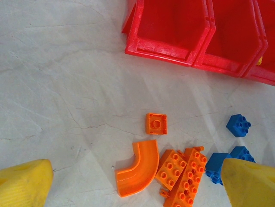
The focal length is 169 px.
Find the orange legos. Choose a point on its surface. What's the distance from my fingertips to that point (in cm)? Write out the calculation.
Where the fingertips would meet: at (136, 168), depth ≈ 9.3 cm
Orange legos: at (176, 168), depth ≈ 24.6 cm
Forward = object depth - fingertip depth = 24.6 - 9.3 = 15.3 cm
Right of the fingertips ≈ 6.0 cm
Down from the fingertips ≈ 5.9 cm
Straight-line distance = √(forward² + right² + down²) = √(15.3² + 6.0² + 5.9²) = 17.5 cm
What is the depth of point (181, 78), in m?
0.314
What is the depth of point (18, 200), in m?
0.068
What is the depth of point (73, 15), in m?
0.264
